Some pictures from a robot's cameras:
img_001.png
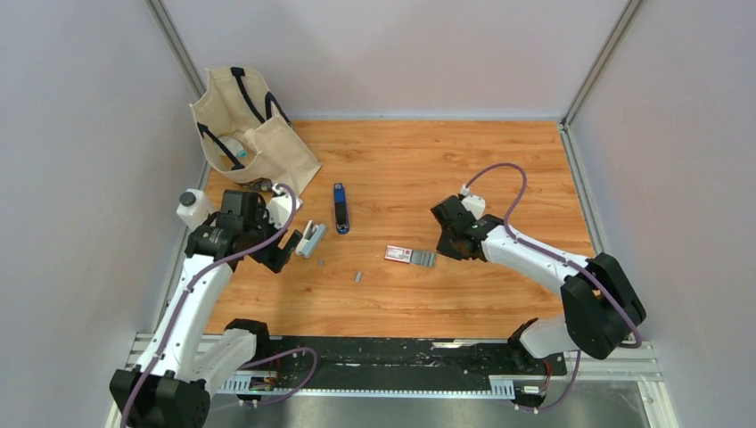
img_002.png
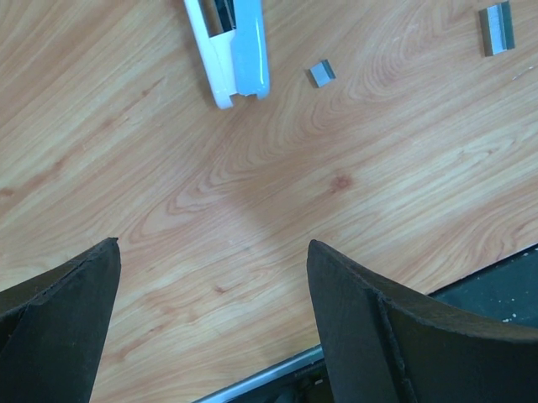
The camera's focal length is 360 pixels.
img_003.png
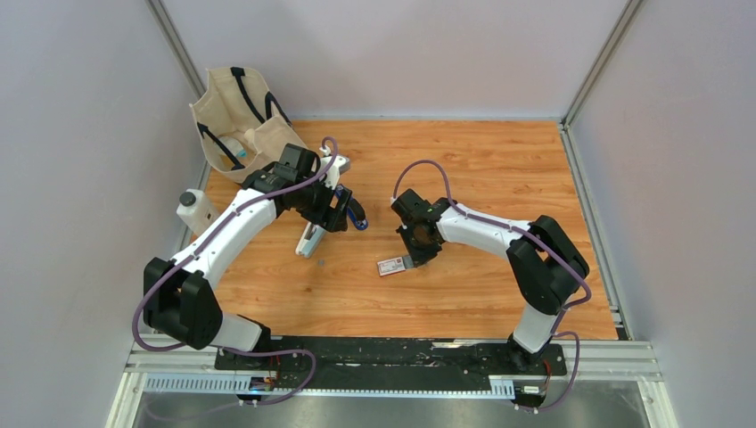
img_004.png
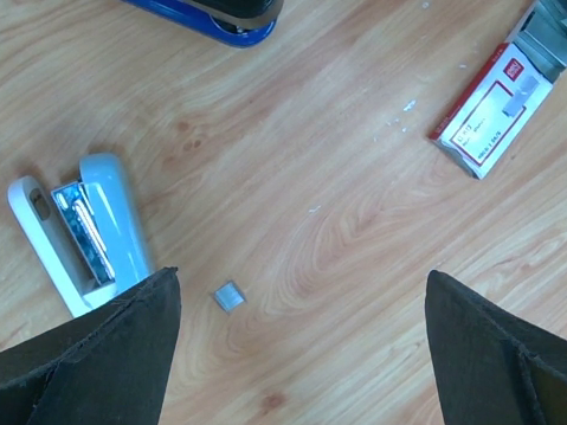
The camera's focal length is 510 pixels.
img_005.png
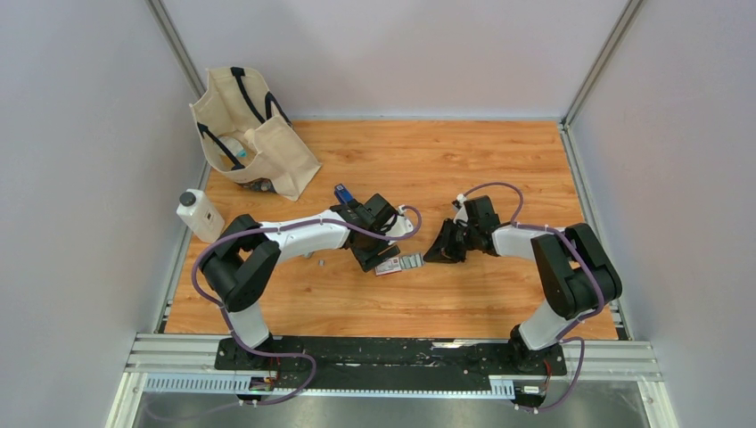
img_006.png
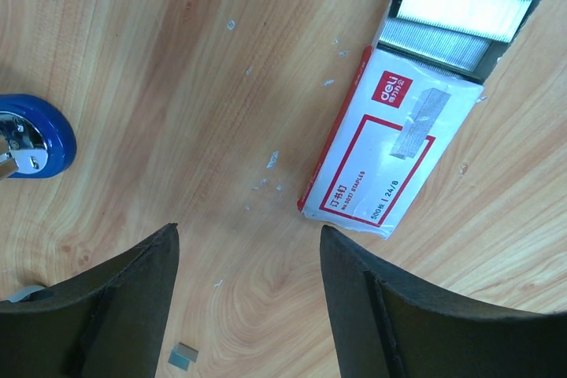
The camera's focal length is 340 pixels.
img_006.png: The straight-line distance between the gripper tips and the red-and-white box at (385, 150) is 2.6 inches.
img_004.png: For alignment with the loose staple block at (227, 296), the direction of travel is left.
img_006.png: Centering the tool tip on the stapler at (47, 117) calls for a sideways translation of 3.3 inches to the left.
